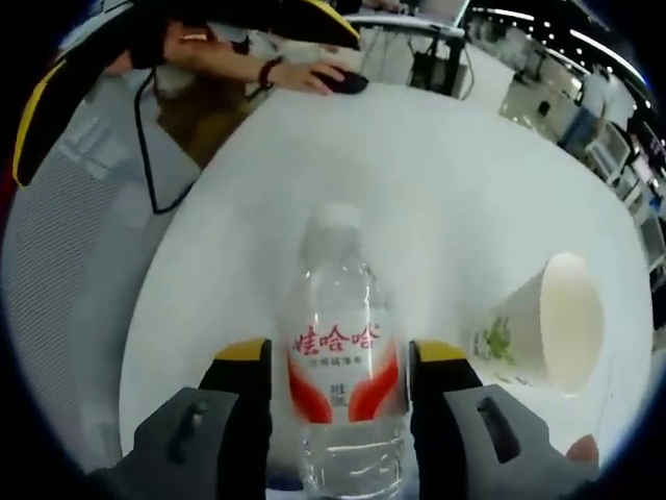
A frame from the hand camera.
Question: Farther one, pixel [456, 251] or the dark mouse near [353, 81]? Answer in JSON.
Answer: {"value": "dark mouse near [353, 81]"}

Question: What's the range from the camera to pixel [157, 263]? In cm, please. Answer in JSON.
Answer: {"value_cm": 15.6}

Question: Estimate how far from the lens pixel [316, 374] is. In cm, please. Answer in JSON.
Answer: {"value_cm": 7.5}

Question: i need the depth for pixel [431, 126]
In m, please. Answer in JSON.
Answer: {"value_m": 0.247}

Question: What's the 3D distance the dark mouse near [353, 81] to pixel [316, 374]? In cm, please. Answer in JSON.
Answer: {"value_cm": 35.6}

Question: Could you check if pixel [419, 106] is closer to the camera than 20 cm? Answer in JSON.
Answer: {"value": false}

